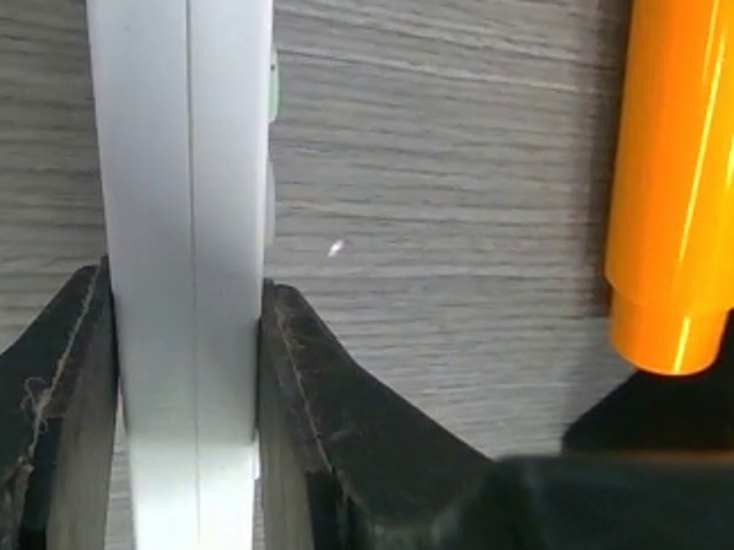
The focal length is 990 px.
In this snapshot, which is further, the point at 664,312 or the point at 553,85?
the point at 664,312

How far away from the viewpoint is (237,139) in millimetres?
113

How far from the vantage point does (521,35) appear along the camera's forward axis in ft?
0.685

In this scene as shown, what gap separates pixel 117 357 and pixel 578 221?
143 mm

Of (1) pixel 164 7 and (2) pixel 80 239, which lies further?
(2) pixel 80 239

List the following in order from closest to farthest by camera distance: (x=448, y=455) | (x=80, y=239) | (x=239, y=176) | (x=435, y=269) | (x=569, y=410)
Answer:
(x=448, y=455) < (x=239, y=176) < (x=80, y=239) < (x=435, y=269) < (x=569, y=410)

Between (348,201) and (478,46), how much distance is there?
0.041 meters

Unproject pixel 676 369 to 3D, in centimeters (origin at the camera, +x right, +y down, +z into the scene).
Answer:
(7.2, 2.2, 25.0)

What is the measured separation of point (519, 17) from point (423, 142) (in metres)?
0.032

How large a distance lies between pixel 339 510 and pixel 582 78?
0.174m

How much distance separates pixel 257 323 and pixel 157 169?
2.7 cm

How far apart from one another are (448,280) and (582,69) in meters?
0.055

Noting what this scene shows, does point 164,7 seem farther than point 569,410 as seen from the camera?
No

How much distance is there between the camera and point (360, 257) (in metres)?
0.213

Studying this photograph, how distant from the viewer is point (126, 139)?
111 mm

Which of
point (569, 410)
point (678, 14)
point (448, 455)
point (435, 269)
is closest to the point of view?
point (448, 455)

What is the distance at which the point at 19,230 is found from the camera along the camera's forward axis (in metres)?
0.167

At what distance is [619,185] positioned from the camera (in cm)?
23.3

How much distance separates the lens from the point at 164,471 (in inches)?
5.67

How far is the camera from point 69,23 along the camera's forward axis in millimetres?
155

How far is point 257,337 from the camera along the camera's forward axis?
0.133 m

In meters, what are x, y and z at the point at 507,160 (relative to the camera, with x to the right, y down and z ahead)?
(0.030, -0.026, 0.223)

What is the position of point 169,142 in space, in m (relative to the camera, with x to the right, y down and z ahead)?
(-0.023, -0.015, 0.112)
